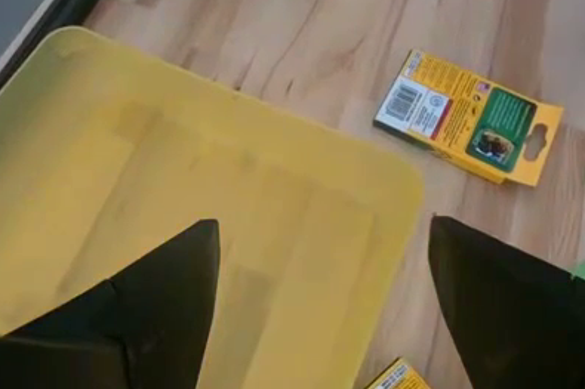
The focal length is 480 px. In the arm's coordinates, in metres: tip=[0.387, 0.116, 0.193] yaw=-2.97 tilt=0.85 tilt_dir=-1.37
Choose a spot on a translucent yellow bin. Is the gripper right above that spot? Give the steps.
Translucent yellow bin: at (136, 221)
Where the gripper would land: (318, 345)
Error right in the image ≈ -0.120 m
Error up in the image ≈ 0.080 m
Image right, in the arm's axes = (cos(yaw), sin(yaw)) = (cos(-2.97), sin(-2.97)) = (-0.985, -0.171)
Image up, in the arm's axes = (-sin(yaw), cos(yaw)) = (0.171, -0.985)
Move = error right × image right + error up × image up = -0.120 × (-0.985, -0.171) + 0.080 × (0.171, -0.985) = (0.132, -0.058) m
New position = tip + move = (0.387, 0.116) + (0.132, -0.058) = (0.519, 0.058) m
Length of the move = √(0.132² + (-0.058)²) = 0.144 m
Lined up (within 0.02 m)? 0.144 ≥ 0.02, so no
